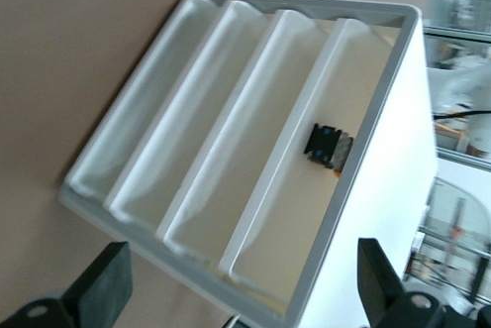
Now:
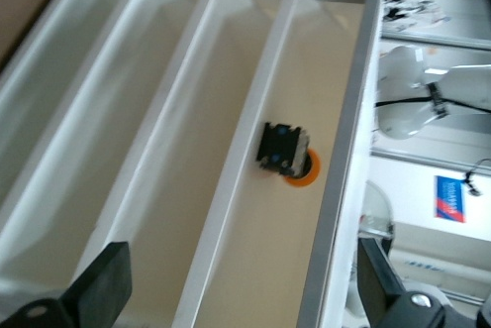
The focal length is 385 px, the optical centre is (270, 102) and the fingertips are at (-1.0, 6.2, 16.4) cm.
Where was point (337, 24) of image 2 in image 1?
[385, 43]
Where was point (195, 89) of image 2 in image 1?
[264, 93]
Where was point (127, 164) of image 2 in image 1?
[204, 146]
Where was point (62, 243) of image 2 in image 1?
[161, 197]
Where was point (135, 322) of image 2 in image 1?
[200, 257]
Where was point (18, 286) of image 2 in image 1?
[132, 219]
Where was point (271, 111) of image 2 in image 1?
[320, 115]
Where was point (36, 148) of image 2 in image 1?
[148, 128]
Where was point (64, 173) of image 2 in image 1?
[166, 149]
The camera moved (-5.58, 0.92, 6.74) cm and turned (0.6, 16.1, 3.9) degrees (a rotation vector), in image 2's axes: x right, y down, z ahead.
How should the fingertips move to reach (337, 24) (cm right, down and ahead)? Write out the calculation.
Same point in image 1: (385, 43)
Lens distortion: small
Corrected for the turn = (385, 43) rotated by (-0.6, -16.1, -3.9) degrees = (270, 46)
Shift in x = 270 - 337 = -67 px
Pixels from centre = 270 - 270 = 0 px
Depth = (focal length × move right - pixels from centre × move ahead) / shift = (385 × (-5.58) - 0 × 6.74) / (-67) = (-2148.3 - 0) / (-67) = -2148.3 / (-67) = 32.1 cm
Right of the camera = (x - centre x) × depth / focal length = (337 - 270) × 32.1 / 385 = 5.6 cm
Down from the camera = (y - centre y) × depth / focal length = (24 - 102) × 32.1 / 385 = -6.5 cm
Offset = (right, down, depth) - fingertips = (5.6, -6.5, 32.1) - (-1.0, 6.2, 16.4) = (6.6, -12.7, 15.7) cm
Between the fingers? no
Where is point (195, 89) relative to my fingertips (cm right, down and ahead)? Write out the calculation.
Same point in image 1: (264, 93)
Lens distortion: small
Corrected for the turn = (264, 93) rotated by (-0.6, -16.1, -3.9) degrees = (152, 101)
Shift in x = 152 - 195 = -43 px
Pixels from centre = 152 - 270 = -118 px
Depth = (focal length × move right - pixels from centre × move ahead) / shift = (385 × (-5.58) - (-118) × 6.74) / (-43) = (-2148.3 - (-795.32)) / (-43) = -1352.98 / (-43) = 31.5 cm
Right of the camera = (x - centre x) × depth / focal length = (195 - 270) × 31.5 / 385 = -6.1 cm
Down from the camera = (y - centre y) × depth / focal length = (89 - 102) × 31.5 / 385 = -1.1 cm
Offset = (right, down, depth) - fingertips = (-6.1, -1.1, 31.5) - (-1.0, 6.2, 16.4) = (-5.1, -7.3, 15.1) cm
Between the fingers? no
